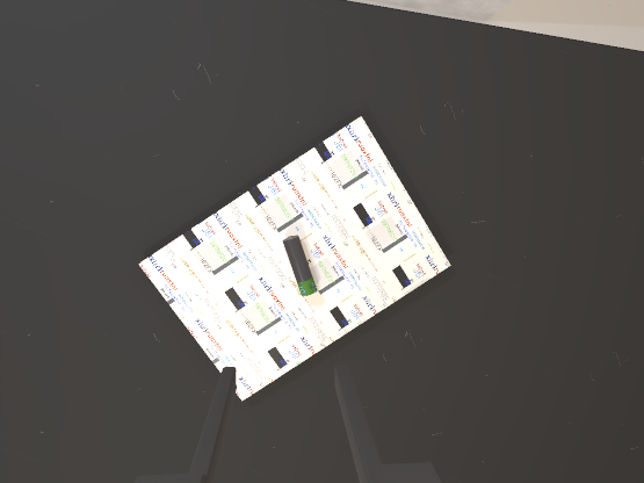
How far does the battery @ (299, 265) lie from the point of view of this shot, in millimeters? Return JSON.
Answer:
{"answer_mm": 311}
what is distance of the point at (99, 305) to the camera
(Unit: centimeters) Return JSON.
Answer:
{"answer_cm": 32.3}
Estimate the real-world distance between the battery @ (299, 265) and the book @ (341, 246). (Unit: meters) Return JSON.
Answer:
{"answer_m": 0.042}
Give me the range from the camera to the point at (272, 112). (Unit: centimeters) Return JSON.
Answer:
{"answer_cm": 31.2}
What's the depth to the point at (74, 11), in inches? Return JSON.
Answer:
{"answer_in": 11.1}
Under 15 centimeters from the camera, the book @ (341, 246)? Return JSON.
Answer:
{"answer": false}
